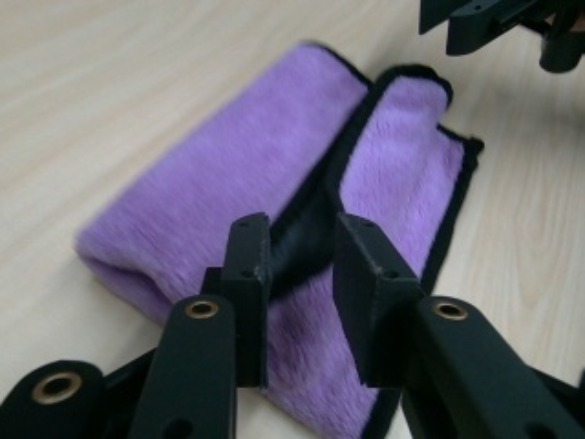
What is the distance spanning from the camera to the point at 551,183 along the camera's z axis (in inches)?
11.39

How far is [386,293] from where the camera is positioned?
68 mm

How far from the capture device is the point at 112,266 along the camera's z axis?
156 mm

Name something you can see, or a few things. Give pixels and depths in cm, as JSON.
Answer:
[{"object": "towel", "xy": [245, 172], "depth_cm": 21.1}]

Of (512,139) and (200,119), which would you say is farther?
(512,139)

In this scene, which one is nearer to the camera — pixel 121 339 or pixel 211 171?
pixel 121 339

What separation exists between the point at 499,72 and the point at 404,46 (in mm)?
91

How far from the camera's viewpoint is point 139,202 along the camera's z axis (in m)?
0.174

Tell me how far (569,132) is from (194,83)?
30.1 centimetres

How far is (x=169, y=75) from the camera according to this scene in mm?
257

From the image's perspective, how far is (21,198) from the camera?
0.180 meters

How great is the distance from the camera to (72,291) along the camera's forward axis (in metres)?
0.162

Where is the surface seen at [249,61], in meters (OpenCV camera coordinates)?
(-0.032, -0.116, 0.288)

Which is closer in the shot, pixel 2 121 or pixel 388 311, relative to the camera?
pixel 388 311

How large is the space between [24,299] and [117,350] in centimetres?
4.5

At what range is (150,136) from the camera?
22.3cm

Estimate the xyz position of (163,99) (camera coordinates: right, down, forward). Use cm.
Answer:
(-8.1, -7.5, 24.3)

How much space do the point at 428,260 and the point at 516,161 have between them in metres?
0.135
